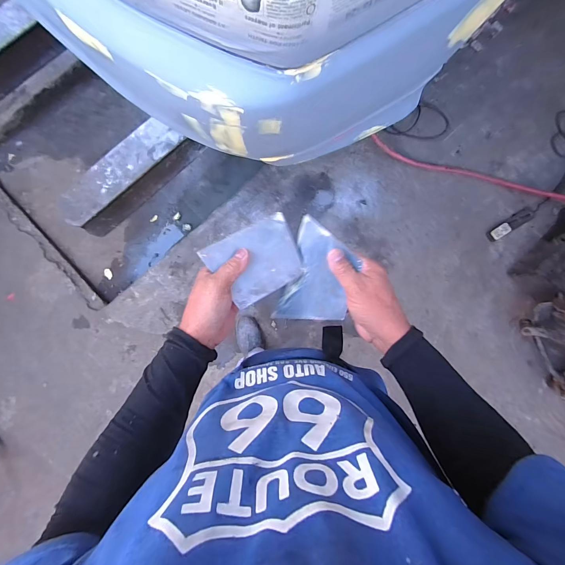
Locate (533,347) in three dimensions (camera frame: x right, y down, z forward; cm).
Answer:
(102.7, 26.2, 126.9)

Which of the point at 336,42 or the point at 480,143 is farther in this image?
the point at 480,143

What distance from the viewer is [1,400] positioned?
4.359 ft

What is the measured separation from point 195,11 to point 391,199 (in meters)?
1.204

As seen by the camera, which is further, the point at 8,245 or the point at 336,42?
the point at 8,245

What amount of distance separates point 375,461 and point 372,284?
7.44 inches

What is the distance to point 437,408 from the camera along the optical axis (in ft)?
1.088

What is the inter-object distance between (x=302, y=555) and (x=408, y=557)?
0.175 ft

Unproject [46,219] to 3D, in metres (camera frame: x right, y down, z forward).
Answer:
(-1.113, -0.299, 1.460)

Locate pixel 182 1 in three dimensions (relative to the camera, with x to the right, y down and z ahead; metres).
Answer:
(-0.109, -0.306, 0.328)

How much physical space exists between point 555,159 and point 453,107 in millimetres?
517

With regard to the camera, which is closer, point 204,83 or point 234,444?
point 234,444

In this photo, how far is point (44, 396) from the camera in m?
1.337

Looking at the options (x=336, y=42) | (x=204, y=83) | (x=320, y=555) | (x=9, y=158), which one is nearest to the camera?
(x=320, y=555)

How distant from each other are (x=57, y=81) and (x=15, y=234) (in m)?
0.793

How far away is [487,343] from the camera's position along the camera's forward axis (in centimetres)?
134.3

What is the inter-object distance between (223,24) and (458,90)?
1.604 m

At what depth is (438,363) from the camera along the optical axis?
1.110 ft

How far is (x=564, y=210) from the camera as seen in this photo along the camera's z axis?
1.346 meters

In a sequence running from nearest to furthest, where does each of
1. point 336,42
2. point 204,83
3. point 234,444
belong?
point 234,444 < point 336,42 < point 204,83

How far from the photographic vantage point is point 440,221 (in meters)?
1.390

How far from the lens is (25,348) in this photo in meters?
1.349

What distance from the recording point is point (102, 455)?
1.035 ft
